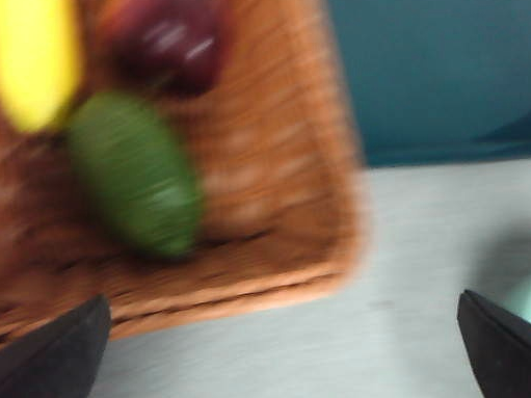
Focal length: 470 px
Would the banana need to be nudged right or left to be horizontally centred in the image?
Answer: right
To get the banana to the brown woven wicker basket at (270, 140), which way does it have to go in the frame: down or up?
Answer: down
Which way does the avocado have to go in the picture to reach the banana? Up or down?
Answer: up
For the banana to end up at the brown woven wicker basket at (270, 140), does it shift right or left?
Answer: right
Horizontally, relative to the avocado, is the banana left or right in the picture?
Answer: left
